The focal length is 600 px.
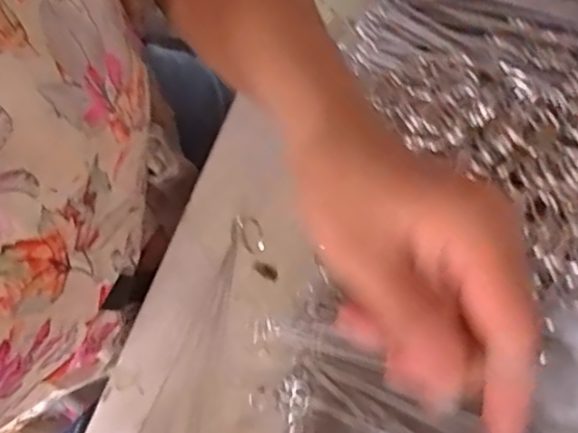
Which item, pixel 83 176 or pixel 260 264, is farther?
pixel 260 264

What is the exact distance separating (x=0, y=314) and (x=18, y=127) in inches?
3.09

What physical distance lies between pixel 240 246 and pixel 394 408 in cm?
14.3

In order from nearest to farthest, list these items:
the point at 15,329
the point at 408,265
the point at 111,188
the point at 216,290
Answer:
the point at 408,265 → the point at 15,329 → the point at 111,188 → the point at 216,290

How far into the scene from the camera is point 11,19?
0.22 m

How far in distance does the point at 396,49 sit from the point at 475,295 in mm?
268

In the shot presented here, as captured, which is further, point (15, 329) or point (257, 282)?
point (257, 282)

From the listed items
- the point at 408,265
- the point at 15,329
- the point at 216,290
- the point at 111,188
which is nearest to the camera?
the point at 408,265

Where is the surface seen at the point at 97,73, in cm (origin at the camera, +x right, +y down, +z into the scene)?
(-8.3, -6.2, 26.1)

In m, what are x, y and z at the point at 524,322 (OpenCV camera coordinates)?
(0.073, 0.033, 0.191)

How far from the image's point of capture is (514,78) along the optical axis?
40.9cm

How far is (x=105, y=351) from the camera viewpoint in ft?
1.19

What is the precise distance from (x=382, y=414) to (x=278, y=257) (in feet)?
0.40

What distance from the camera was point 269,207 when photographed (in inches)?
16.18

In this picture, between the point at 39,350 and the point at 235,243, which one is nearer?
the point at 39,350

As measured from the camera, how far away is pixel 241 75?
305 millimetres

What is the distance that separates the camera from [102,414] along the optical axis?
0.37m

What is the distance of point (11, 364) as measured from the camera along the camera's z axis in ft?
0.82

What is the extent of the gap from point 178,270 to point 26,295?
0.15 meters

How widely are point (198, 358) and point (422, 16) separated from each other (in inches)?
10.85

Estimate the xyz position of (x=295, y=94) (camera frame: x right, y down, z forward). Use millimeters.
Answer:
(2, -51, 257)

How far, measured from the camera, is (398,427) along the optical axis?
34.9 centimetres

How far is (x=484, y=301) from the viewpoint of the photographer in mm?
197
